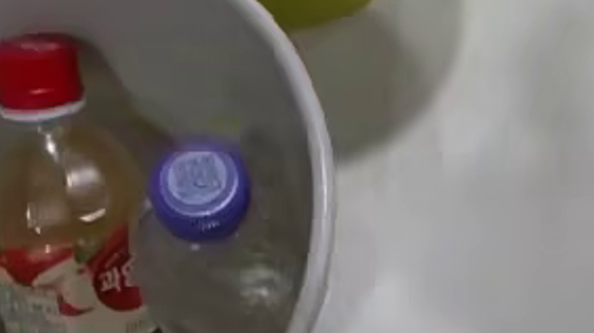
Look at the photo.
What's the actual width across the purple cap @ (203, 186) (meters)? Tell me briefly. 0.031 meters or so.
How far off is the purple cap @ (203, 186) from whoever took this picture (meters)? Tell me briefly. I'd estimate 0.257 meters.
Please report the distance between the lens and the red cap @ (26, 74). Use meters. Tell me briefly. 0.299 meters or so.
